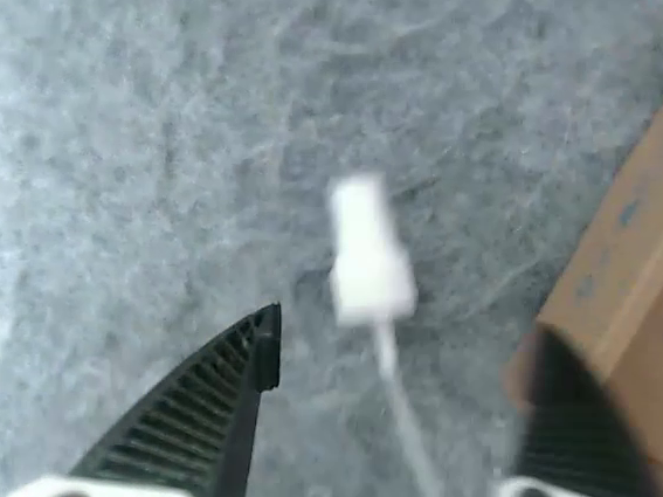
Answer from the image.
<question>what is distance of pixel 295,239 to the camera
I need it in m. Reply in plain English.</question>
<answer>The range from the camera to pixel 295,239 is 0.197 m.</answer>
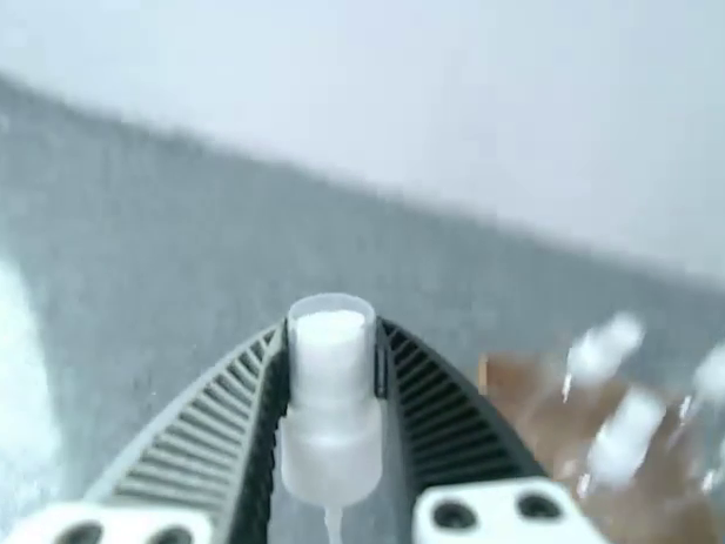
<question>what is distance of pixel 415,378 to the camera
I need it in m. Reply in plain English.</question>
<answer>The range from the camera to pixel 415,378 is 0.111 m.</answer>
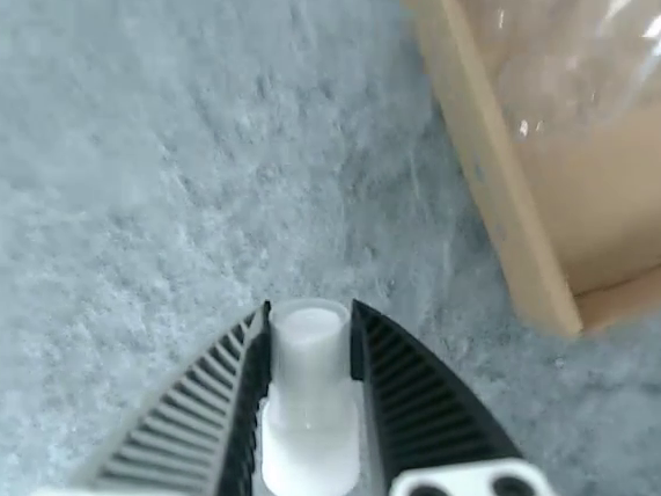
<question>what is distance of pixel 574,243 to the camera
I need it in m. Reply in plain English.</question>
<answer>The range from the camera to pixel 574,243 is 0.193 m.</answer>
